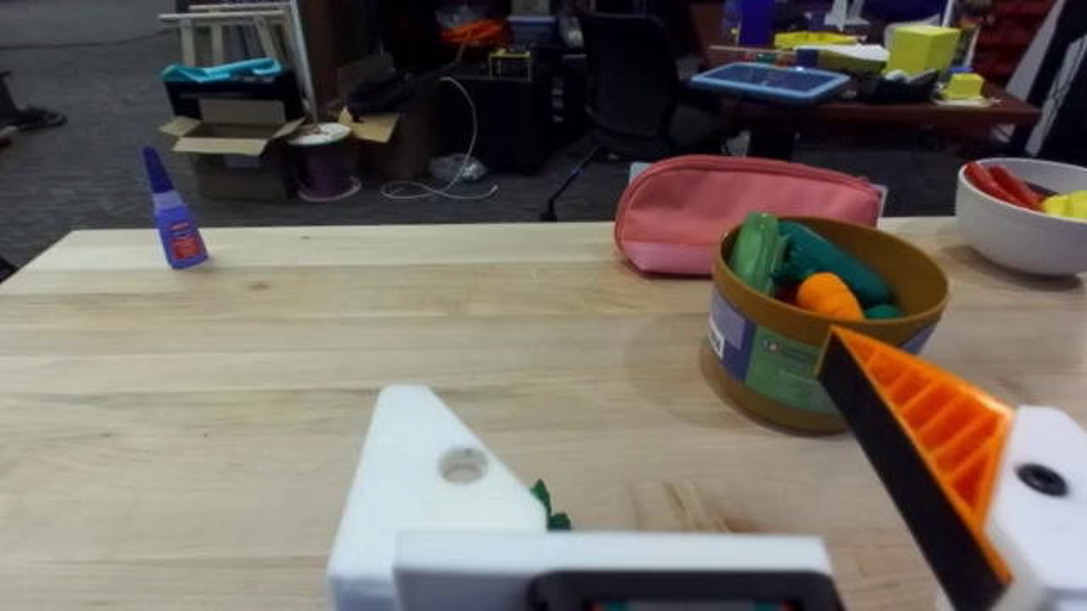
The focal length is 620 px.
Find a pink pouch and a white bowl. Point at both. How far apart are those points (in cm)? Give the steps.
Pink pouch: at (692, 196), depth ≈ 56.0 cm
White bowl: at (1031, 240), depth ≈ 52.5 cm
Gap across the image ≈ 28.3 cm
Depth gap = 56.0 - 52.5 = 3.5 cm
Total distance = √(gap across the image² + depth gap²) = √(28.3² + 3.5²) = 28.5 cm
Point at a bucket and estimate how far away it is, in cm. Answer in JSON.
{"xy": [768, 336], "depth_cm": 37.0}
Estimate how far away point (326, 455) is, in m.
0.393
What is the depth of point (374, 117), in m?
3.048
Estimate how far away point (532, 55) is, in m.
2.925
